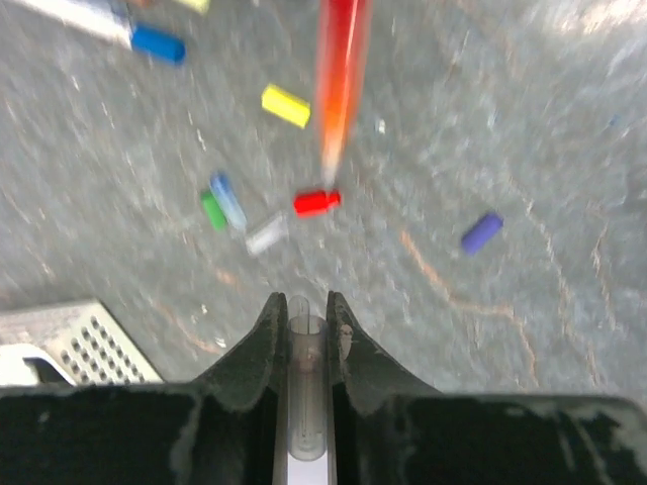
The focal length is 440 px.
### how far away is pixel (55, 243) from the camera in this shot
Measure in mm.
429 millimetres.

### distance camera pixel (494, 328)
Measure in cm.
35.0 centimetres.

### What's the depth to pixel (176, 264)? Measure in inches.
15.8 inches.

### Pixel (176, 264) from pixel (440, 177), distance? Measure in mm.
248 millimetres.

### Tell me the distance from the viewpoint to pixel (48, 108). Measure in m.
0.334 metres.

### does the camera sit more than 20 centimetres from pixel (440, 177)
Yes.

